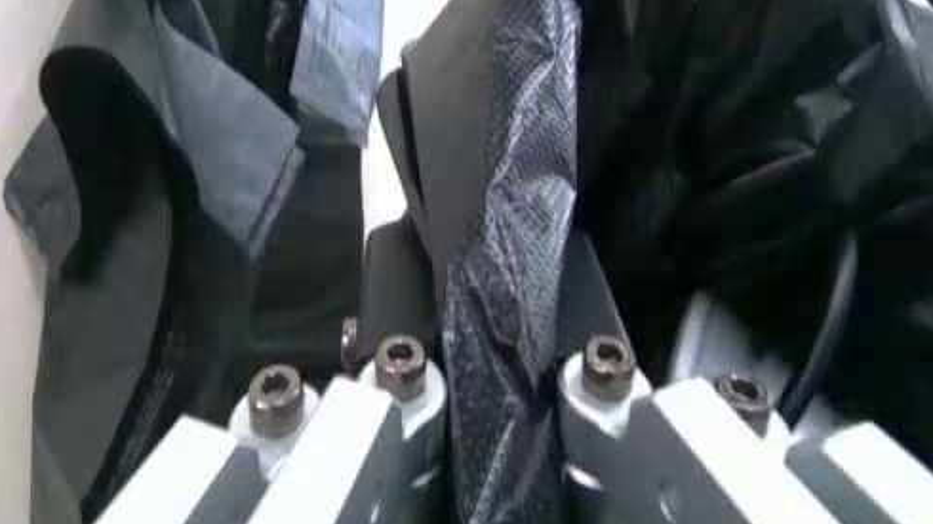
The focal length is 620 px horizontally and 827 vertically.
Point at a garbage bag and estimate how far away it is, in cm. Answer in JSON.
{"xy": [185, 181], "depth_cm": 31.9}
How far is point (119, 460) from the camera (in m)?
0.33
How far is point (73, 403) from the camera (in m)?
0.34
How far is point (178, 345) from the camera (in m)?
0.34
